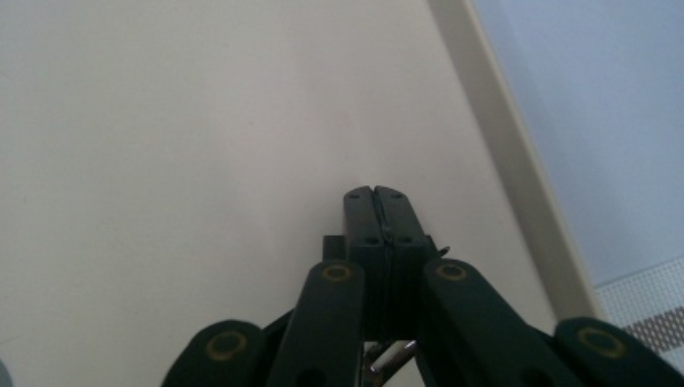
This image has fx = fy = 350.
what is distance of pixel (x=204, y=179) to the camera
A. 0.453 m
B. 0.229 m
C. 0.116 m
C
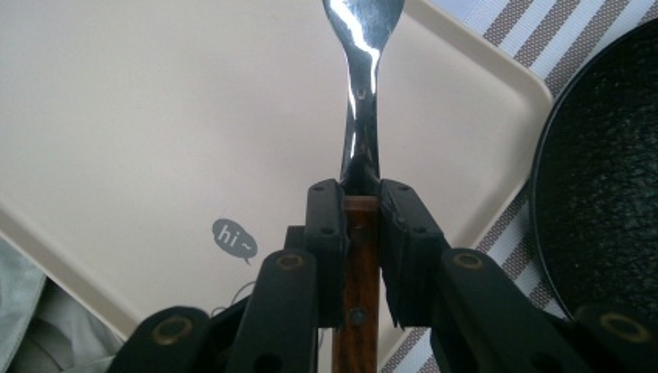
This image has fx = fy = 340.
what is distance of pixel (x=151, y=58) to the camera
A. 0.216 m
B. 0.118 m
A
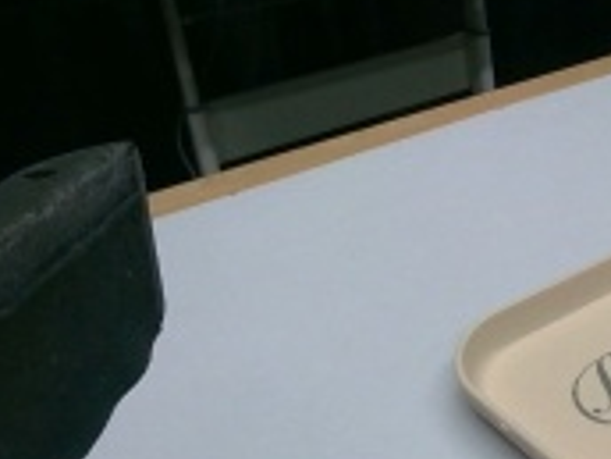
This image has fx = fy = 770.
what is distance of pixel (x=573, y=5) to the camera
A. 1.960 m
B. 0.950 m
A
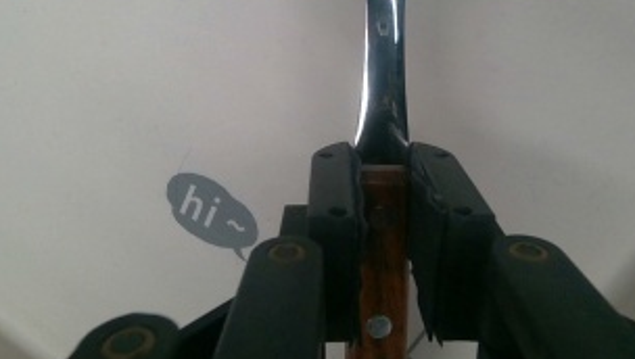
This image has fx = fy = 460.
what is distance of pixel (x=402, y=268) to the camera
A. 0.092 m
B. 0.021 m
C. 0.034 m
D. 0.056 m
A
